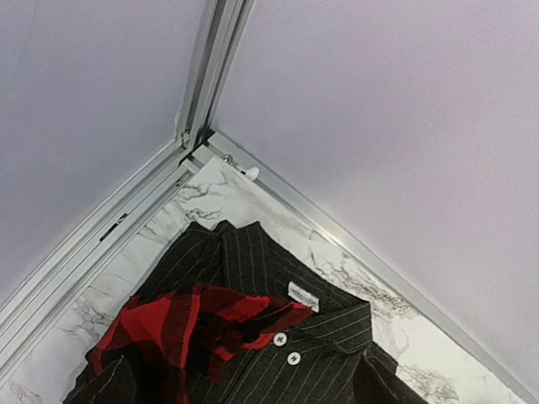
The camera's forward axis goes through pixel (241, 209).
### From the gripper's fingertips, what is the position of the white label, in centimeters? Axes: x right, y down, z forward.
(4.5, 2.0, 19.4)

